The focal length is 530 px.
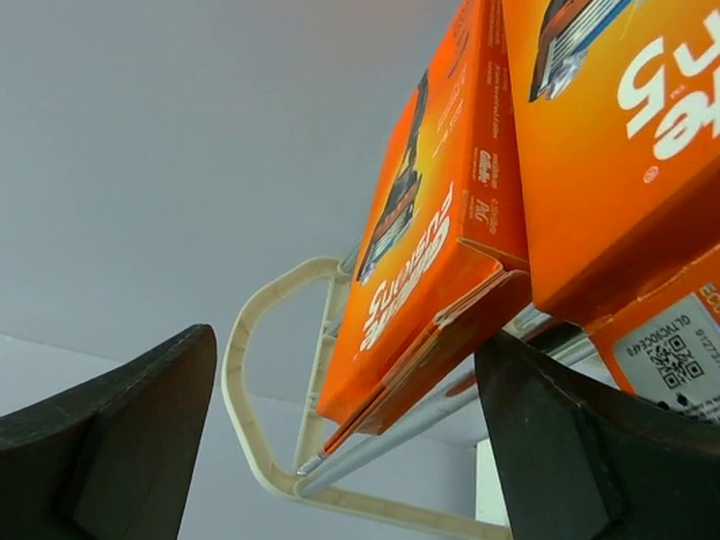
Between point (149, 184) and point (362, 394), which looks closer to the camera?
point (362, 394)

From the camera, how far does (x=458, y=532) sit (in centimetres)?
36.4

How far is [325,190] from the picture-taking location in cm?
40.9

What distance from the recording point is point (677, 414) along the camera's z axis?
0.271ft

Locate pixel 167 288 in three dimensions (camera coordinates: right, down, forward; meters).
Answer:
(-0.205, 0.020, 0.560)

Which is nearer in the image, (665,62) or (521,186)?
(665,62)

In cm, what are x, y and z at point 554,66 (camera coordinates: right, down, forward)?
(4.6, -4.8, 12.5)

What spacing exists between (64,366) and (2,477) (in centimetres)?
74.9

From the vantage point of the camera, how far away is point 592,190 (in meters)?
0.095

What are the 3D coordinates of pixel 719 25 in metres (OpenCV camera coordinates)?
(0.053, -0.036, 0.078)

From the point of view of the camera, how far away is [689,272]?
8.1 cm

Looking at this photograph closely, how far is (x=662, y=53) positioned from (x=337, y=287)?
0.352 meters

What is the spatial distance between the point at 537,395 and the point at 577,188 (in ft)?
0.128

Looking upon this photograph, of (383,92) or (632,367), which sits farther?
(383,92)

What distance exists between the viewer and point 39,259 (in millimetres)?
536

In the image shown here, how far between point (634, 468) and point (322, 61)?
29.6cm

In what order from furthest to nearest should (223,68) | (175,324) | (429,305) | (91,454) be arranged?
(175,324)
(223,68)
(429,305)
(91,454)

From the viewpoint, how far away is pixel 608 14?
0.109m

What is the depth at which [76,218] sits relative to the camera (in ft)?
1.556

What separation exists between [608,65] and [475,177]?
36 mm

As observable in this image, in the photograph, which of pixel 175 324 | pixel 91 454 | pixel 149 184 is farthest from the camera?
pixel 175 324

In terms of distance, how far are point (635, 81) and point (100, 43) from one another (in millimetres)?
331

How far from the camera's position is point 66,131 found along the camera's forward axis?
0.388m
